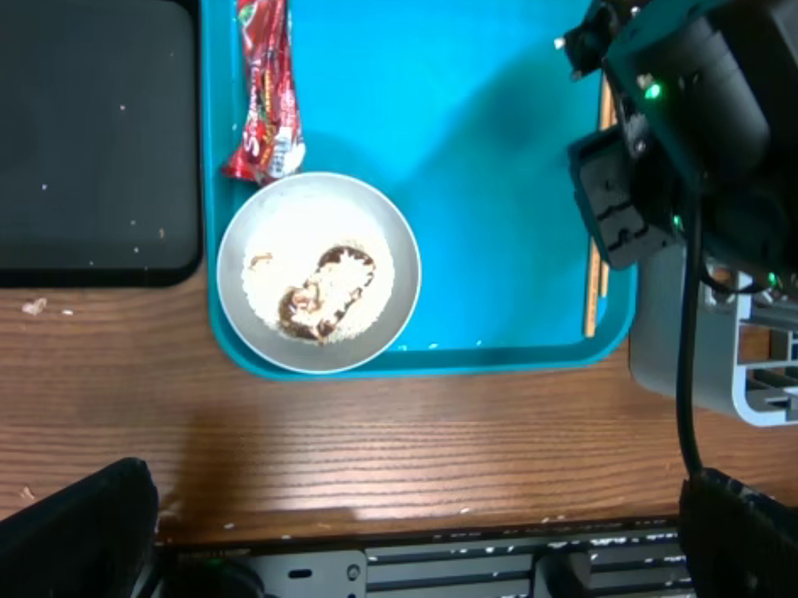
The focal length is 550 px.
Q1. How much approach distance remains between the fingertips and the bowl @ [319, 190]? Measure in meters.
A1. 0.262m.

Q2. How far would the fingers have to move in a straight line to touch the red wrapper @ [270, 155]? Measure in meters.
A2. 0.266m.

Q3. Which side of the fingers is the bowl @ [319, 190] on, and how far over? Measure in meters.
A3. 0.062m left.

